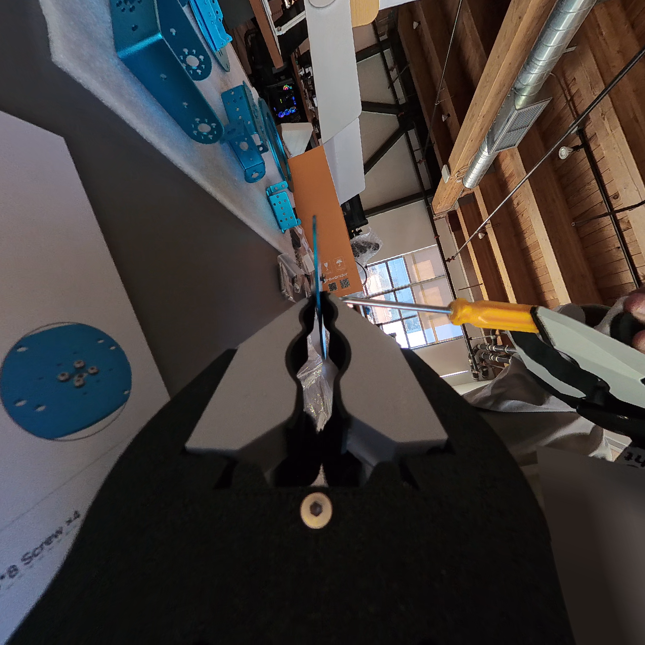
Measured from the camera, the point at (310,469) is 21.2 centimetres away.
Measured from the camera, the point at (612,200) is 273.2 centimetres away.
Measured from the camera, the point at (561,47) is 225.1 centimetres away.
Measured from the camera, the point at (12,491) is 6.5 centimetres away.
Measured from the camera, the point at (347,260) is 51.5 centimetres away.
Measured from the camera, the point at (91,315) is 9.4 centimetres away.
